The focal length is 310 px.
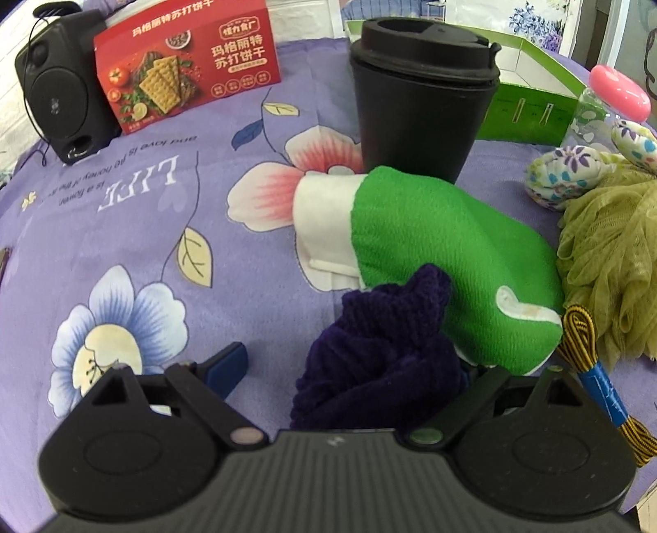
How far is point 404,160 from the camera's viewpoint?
16.5 cm

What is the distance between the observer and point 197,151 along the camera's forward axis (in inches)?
10.06

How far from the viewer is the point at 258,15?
0.817 ft

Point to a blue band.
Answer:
(595, 372)

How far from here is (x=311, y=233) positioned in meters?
0.159

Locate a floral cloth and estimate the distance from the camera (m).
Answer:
(563,176), 0.152 m

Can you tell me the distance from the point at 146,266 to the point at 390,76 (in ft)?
0.640

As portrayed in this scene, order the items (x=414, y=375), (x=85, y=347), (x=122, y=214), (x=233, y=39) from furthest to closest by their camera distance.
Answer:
(x=233, y=39) → (x=122, y=214) → (x=85, y=347) → (x=414, y=375)

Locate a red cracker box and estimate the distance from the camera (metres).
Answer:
(185,66), 0.273 metres

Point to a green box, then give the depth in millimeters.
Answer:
(530, 107), 214 millimeters

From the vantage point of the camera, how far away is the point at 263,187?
22.1 centimetres

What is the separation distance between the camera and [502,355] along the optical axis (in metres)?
0.113

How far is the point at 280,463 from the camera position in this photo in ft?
0.168

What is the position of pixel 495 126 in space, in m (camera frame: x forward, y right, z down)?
(0.242, 0.151, -0.140)

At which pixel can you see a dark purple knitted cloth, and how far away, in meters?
(378, 353), 0.108 meters

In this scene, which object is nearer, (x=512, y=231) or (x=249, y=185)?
(x=512, y=231)

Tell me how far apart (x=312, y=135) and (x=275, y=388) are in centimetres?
21.2

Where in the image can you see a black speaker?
(62, 90)

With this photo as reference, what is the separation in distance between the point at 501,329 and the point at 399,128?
0.111 meters

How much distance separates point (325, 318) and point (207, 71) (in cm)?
33.5

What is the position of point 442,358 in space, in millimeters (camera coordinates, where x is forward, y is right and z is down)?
(103, 38, 31)

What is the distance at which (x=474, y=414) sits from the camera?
0.217 feet

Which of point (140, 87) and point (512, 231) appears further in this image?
point (140, 87)
